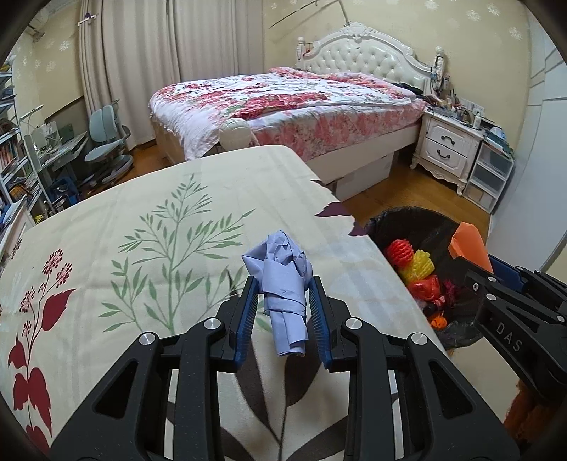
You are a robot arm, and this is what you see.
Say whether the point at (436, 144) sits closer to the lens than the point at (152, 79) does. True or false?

true

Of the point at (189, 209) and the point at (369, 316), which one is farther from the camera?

point at (189, 209)

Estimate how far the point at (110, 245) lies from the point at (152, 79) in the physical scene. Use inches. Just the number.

109.7

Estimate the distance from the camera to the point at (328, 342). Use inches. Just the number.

2.7

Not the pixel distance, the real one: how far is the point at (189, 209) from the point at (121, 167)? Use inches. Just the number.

91.3

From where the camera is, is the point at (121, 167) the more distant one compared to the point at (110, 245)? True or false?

true

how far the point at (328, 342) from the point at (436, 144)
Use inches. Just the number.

75.8

